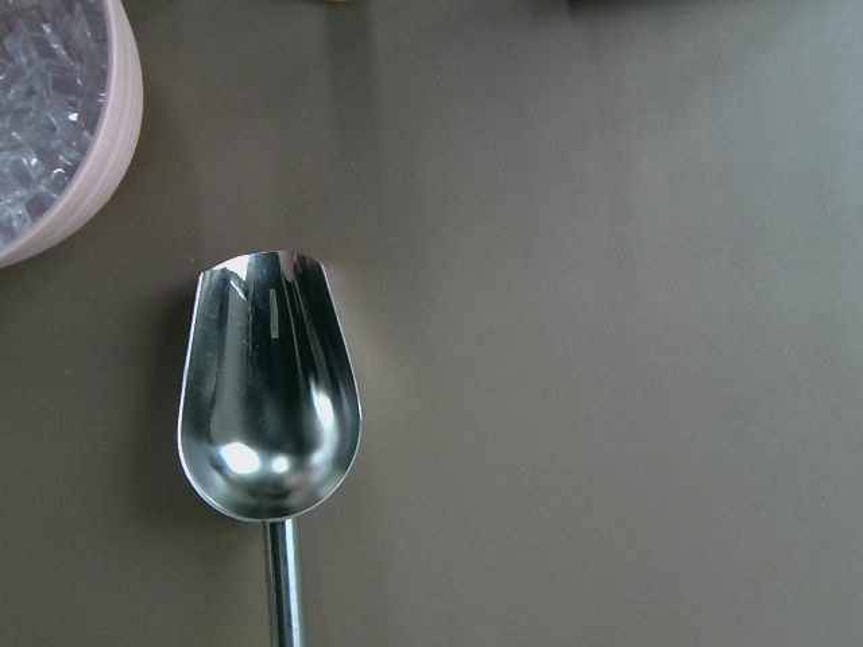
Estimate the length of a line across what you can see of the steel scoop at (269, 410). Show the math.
Physical size ≈ 18.3 cm
Edges: (269, 252), (269, 584)
Size in the image = 584 − 252 = 332 px
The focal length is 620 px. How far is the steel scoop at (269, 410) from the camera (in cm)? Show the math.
Distance from the camera = focal length × physical size / size in the image = 620 × 18.3 / 332 = 34.2 cm
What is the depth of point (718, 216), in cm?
36.7
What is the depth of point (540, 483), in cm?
36.9
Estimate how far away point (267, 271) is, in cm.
35.7
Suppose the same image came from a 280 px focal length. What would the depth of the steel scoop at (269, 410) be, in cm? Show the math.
Distance from the camera = focal length × physical size / size in the image = 280 × 18.3 / 332 = 15.4 cm
